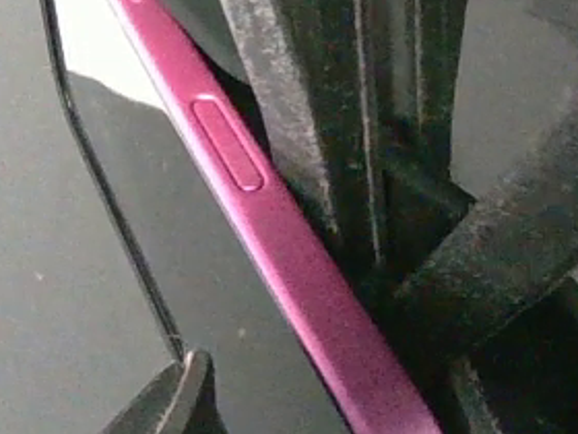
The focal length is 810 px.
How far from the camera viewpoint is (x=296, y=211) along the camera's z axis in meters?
0.096

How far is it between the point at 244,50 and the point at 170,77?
0.024m

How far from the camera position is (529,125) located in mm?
256

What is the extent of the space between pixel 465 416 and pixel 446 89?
42 mm

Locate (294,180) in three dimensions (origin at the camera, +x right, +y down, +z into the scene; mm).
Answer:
(1, -4, 98)

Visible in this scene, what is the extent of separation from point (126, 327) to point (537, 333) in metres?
0.277

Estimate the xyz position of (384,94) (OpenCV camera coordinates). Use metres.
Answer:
(0.012, -0.015, 0.099)

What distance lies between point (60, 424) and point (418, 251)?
0.293m

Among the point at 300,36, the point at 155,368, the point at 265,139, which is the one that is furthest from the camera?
the point at 155,368

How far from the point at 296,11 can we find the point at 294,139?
0.053 ft

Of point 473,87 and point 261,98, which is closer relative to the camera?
point 261,98

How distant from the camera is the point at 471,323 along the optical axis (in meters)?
0.087

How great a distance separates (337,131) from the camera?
0.304 ft

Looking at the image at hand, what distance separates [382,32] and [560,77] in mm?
178

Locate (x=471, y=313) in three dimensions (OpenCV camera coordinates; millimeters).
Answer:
(19, 10, 85)

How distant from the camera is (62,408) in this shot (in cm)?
36.1

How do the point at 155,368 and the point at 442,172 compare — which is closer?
the point at 442,172

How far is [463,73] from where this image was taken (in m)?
0.279

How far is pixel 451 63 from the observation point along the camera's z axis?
0.103 m

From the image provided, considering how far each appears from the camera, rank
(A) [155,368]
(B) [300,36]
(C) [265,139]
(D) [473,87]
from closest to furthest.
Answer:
(B) [300,36] < (C) [265,139] < (D) [473,87] < (A) [155,368]

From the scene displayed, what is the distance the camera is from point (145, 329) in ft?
1.125

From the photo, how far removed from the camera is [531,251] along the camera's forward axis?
73 millimetres

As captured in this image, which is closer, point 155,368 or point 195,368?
point 195,368
